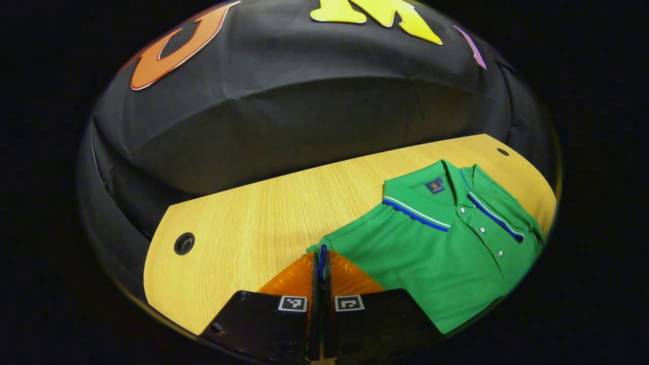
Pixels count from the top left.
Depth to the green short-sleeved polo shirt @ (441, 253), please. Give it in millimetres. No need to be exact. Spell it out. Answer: One hundred twenty-six millimetres.
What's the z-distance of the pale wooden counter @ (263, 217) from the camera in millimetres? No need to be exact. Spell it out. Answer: Two hundred one millimetres.
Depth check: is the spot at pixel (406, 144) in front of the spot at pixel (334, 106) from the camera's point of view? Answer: Nope.
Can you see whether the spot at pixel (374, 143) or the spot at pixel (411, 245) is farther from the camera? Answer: The spot at pixel (374, 143).
